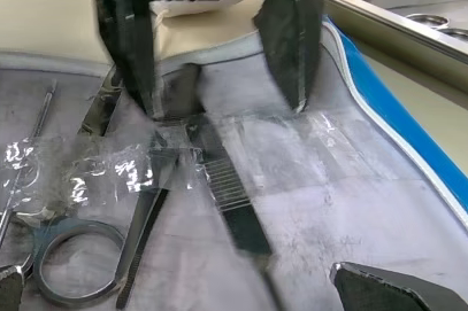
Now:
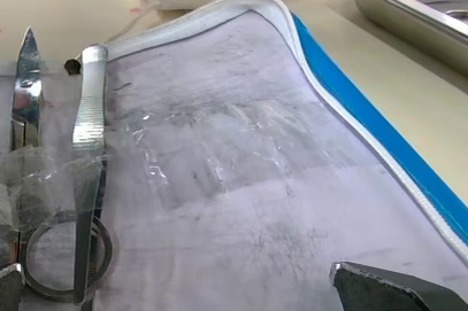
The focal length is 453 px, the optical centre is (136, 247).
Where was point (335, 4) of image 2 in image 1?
hidden
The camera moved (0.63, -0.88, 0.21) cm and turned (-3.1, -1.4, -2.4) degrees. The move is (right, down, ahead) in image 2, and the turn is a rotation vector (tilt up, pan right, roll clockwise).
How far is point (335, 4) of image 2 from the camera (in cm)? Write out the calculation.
Same point in image 1: hidden, so can't triangulate
Depth ≈ 21.3 cm
